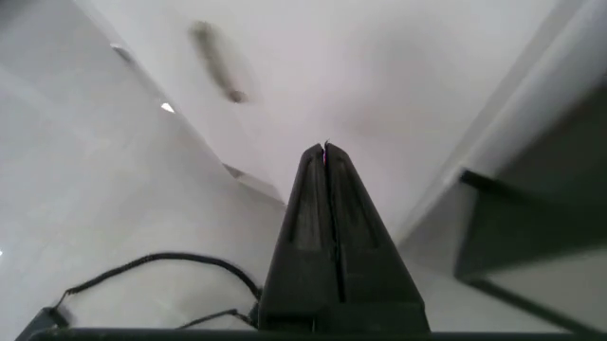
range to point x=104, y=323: 878 mm.
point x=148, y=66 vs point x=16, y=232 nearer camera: Point x=148, y=66.
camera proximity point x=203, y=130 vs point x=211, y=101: Point x=211, y=101.
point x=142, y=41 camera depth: 520 mm.
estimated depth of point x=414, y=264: 1012 mm.
